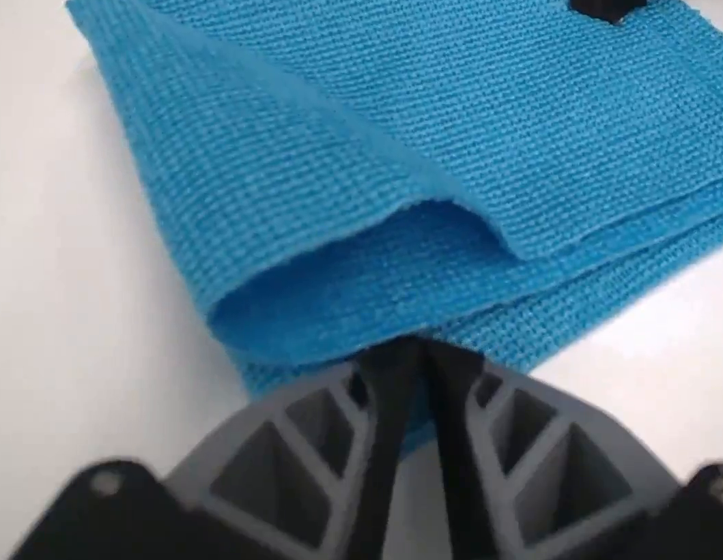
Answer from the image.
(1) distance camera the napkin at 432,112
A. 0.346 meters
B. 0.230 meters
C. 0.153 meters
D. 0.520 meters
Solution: C
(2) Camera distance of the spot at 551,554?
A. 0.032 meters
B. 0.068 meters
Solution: B
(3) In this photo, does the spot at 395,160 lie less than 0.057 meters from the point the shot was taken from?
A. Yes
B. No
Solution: B
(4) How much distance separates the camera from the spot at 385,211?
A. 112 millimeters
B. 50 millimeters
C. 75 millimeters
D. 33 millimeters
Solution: A
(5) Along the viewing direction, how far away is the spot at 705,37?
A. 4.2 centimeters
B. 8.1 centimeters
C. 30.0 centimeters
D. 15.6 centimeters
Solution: D
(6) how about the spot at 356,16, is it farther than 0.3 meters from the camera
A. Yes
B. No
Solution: B
